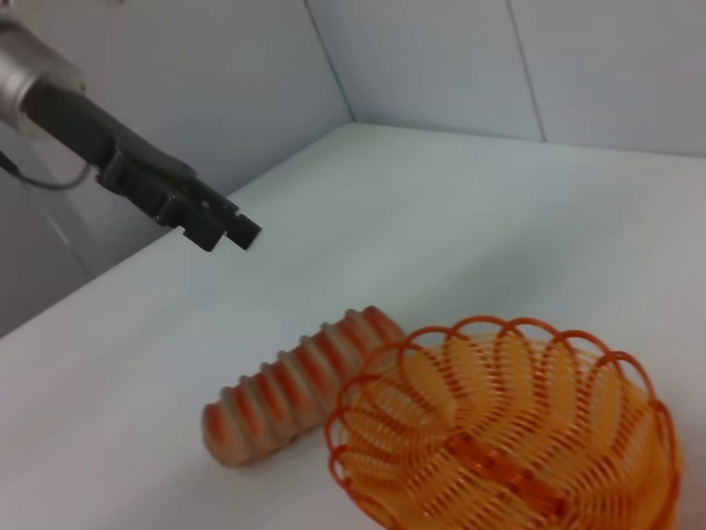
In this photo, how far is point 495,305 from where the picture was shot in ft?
1.67

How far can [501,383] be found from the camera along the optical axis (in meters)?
0.41

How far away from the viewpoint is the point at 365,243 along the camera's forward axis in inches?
27.29

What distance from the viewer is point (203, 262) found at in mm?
837

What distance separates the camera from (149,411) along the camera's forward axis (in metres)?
0.59

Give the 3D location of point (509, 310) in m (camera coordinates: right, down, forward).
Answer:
(0.111, 0.033, 0.498)

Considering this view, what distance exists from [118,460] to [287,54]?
0.71 meters

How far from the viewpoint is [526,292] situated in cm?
50.9

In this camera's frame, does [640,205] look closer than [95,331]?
Yes

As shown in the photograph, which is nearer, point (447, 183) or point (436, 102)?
point (447, 183)

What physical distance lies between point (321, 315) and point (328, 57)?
0.60 m

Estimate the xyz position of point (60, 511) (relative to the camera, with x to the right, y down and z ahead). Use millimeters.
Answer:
(-231, 189, 519)

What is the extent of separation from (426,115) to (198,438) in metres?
0.55

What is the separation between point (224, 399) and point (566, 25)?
43.3 centimetres

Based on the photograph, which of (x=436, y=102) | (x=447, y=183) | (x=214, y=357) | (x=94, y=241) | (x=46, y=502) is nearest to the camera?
(x=46, y=502)

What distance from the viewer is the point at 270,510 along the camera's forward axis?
42.6 centimetres

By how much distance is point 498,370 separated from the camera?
416 millimetres
